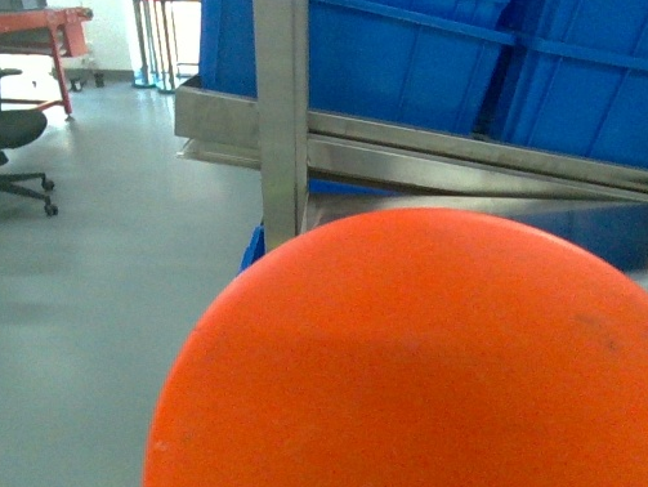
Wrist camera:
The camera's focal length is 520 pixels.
pixel 526,126-pixel 577,474 closer to camera:
pixel 577,474
distance between pixel 491,130 and pixel 594,47 (centimeters):
19.4
farther from lens, pixel 344,111 or pixel 628,351:
pixel 344,111
lens-to-pixel 491,130 distance (centimeters):
88.1
pixel 594,47-pixel 567,365 closer to camera:
pixel 567,365
